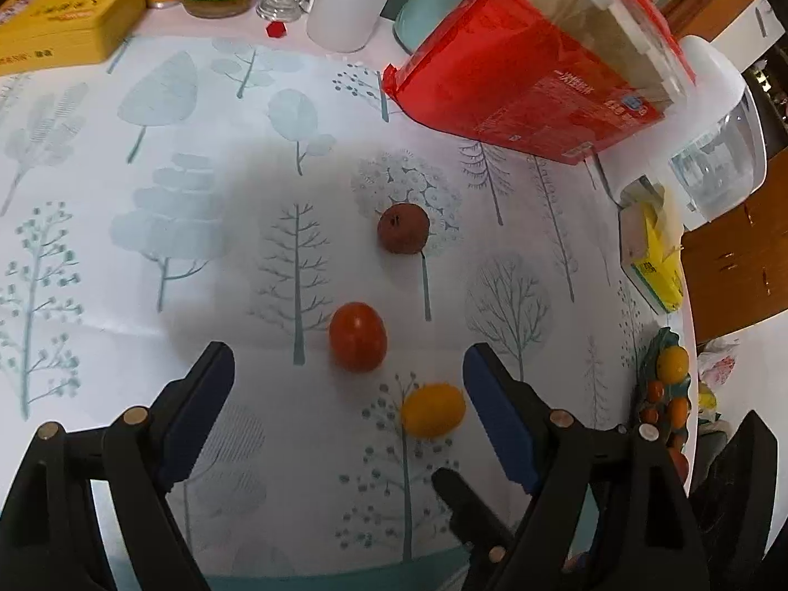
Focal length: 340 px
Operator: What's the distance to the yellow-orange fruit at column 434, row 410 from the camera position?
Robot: 0.162 m
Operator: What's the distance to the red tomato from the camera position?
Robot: 0.162 m
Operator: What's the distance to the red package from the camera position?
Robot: 0.212 m
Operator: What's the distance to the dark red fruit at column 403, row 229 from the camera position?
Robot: 0.198 m
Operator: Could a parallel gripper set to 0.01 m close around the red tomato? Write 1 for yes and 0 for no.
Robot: 0
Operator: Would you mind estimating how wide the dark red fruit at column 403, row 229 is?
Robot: 0.032 m
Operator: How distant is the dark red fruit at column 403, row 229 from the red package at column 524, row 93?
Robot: 0.150 m
